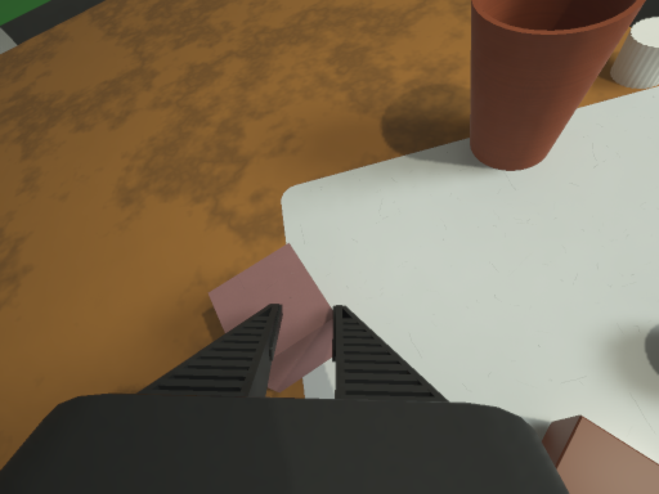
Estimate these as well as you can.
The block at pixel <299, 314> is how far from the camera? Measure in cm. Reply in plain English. The block at pixel <299, 314> appears at a camera distance of 17.9 centimeters.
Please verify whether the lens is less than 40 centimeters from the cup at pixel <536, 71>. Yep
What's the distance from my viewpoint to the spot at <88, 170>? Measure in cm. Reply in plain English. The camera's distance to the spot at <88, 170> comes out to 35.7 centimeters.
